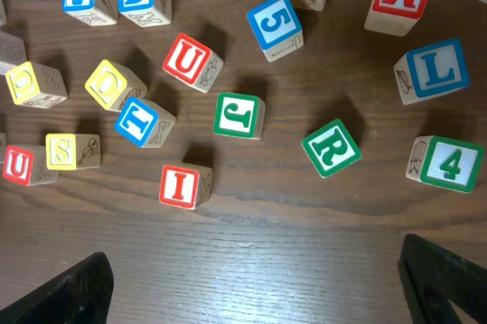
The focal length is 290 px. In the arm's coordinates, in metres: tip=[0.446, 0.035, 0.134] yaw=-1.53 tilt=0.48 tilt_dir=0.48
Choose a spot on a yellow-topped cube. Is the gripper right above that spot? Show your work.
Yellow-topped cube: at (72, 149)
Where the gripper would land: (284, 206)
Error right in the picture ≈ -0.171 m
Error up in the picture ≈ 0.044 m
Picture right, in the arm's axes = (cos(yaw), sin(yaw)) = (cos(-1.53), sin(-1.53)) = (0.041, -0.999)
Picture up, in the arm's axes = (-sin(yaw), cos(yaw)) = (0.999, 0.041)
Move = error right × picture right + error up × picture up = -0.171 × (0.041, -0.999) + 0.044 × (0.999, 0.041) = (0.037, 0.173) m
Goal = tip + move = (0.446, 0.035) + (0.037, 0.173) = (0.483, 0.208) m
Distance to move = √(0.037² + 0.173²) = 0.177 m
Lined up (within 0.02 m)? 0.177 ≥ 0.02, so no
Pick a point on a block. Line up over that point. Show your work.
Block: at (330, 145)
Where the gripper would land: (284, 206)
Error right in the picture ≈ 0.033 m
Error up in the picture ≈ 0.047 m
Picture right, in the arm's axes = (cos(yaw), sin(yaw)) = (cos(-1.53), sin(-1.53)) = (0.041, -0.999)
Picture up, in the arm's axes = (-sin(yaw), cos(yaw)) = (0.999, 0.041)
Move = error right × picture right + error up × picture up = 0.033 × (0.041, -0.999) + 0.047 × (0.999, 0.041) = (0.048, -0.031) m
Goal = tip + move = (0.446, 0.035) + (0.048, -0.031) = (0.494, 0.004) m
Distance to move = √(0.048² + (-0.031)²) = 0.057 m
Lined up to begin with (within 0.02 m)? 0.057 ≥ 0.02, so no
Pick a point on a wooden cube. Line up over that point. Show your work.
Wooden cube: at (445, 158)
Where the gripper would land: (284, 206)
Error right in the picture ≈ 0.101 m
Error up in the picture ≈ 0.038 m
Picture right, in the arm's axes = (cos(yaw), sin(yaw)) = (cos(-1.53), sin(-1.53)) = (0.041, -0.999)
Picture up, in the arm's axes = (-sin(yaw), cos(yaw)) = (0.999, 0.041)
Move = error right × picture right + error up × picture up = 0.101 × (0.041, -0.999) + 0.038 × (0.999, 0.041) = (0.042, -0.099) m
Goal = tip + move = (0.446, 0.035) + (0.042, -0.099) = (0.488, -0.064) m
Distance to move = √(0.042² + (-0.099)²) = 0.108 m
Lined up to begin with (within 0.02 m)? 0.108 ≥ 0.02, so no
